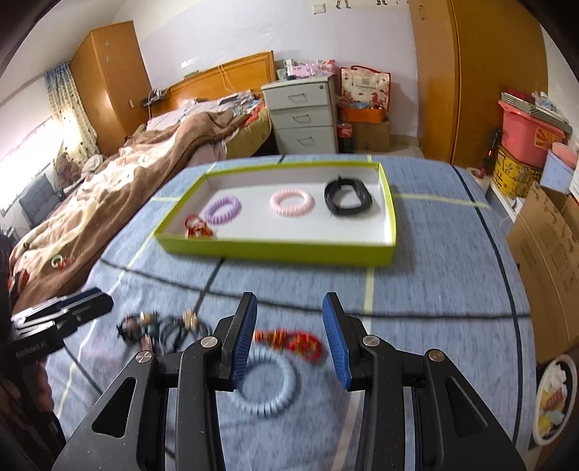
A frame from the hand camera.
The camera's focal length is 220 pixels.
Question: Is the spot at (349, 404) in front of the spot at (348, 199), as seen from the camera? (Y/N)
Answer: Y

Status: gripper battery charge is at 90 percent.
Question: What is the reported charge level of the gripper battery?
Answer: The gripper battery charge is reported as 90 percent.

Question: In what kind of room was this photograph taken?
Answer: A cluttered bedroom.

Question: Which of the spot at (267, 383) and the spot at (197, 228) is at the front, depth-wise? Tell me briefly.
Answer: It's the spot at (267, 383).

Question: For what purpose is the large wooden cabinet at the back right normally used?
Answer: Storing clothes or household belongings.

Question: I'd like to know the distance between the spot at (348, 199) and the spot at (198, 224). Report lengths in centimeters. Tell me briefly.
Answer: Straight line: 19.2 centimetres.

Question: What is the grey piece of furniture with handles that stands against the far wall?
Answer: It is a small chest of drawers.

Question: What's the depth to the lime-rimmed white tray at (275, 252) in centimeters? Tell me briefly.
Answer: Estimated at 20.7 centimetres.

